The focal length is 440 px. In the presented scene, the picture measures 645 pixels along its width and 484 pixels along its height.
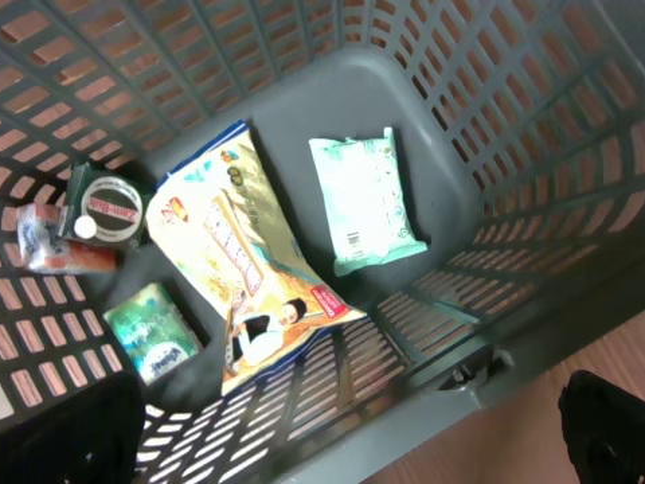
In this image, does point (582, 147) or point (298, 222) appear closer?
point (582, 147)

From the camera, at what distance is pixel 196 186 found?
0.38 m

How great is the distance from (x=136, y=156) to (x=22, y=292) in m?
0.15

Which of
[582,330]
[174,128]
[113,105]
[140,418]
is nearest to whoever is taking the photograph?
[140,418]

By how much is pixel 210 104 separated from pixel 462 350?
0.32 meters

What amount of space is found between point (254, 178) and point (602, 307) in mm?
296

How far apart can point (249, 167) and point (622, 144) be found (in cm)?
28.3

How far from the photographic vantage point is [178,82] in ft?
1.16

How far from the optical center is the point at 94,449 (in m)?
0.09

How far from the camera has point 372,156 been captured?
385mm

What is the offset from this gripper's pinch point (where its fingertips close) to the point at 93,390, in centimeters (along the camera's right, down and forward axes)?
(-4.9, -0.5, -0.8)

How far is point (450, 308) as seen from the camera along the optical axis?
0.25 metres

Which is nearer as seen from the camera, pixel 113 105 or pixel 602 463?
pixel 602 463

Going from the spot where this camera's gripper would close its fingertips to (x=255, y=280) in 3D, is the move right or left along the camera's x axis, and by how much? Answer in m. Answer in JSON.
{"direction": "left", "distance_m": 0.057}

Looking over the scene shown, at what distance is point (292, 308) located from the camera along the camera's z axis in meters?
0.33

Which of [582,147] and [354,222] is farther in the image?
[354,222]

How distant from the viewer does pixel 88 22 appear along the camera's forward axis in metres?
0.27

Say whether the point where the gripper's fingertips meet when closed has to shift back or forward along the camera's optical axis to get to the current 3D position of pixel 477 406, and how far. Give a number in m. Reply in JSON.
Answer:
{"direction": "forward", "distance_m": 0.060}

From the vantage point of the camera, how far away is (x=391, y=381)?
0.19 m

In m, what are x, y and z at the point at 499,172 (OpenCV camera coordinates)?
(0.146, -0.057, 0.352)

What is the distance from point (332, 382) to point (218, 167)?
21.6cm

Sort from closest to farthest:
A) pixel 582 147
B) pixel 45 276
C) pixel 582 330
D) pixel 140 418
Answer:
pixel 140 418, pixel 582 330, pixel 582 147, pixel 45 276

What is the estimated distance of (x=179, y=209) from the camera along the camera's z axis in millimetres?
386

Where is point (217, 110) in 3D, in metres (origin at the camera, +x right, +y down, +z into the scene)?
(-0.098, -0.123, 0.415)

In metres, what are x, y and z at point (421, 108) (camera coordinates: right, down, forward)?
(0.095, -0.128, 0.413)

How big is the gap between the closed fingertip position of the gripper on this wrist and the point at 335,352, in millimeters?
225

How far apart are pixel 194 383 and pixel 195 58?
11.02 inches
